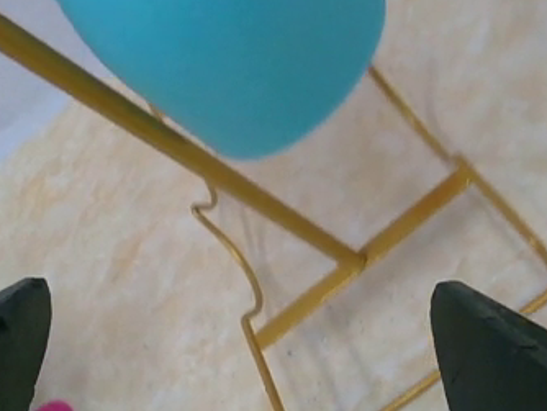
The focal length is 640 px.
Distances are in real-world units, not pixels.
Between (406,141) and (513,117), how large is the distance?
0.217 feet

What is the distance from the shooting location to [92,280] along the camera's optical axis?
1.795 ft

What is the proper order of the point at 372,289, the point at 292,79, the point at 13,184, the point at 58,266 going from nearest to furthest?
the point at 292,79 < the point at 372,289 < the point at 58,266 < the point at 13,184

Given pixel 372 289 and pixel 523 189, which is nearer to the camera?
pixel 523 189

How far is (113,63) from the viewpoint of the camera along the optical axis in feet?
0.602

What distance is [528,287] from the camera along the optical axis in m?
0.324

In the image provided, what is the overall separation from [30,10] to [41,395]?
1.266 feet

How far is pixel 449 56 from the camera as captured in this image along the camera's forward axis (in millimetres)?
416

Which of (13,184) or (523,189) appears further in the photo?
(13,184)

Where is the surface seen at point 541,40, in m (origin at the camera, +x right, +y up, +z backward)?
(0.157, 0.097, -0.380)

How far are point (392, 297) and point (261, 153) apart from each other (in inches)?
7.24

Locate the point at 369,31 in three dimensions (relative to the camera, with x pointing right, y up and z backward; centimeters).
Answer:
(3.0, 5.4, -19.9)

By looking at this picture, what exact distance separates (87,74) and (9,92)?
0.582 m

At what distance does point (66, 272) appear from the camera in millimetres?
576

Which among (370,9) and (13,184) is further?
(13,184)

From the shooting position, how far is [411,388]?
1.106 feet

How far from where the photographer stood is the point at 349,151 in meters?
0.434

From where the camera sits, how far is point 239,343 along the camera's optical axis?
16.54 inches

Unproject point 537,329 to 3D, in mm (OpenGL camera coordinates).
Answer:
(47, -22, -115)

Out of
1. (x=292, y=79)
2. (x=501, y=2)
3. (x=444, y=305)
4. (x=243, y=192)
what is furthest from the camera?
(x=501, y=2)

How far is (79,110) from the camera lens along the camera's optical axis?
2.266 ft

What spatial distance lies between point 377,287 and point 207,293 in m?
0.136

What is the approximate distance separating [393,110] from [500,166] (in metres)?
0.089
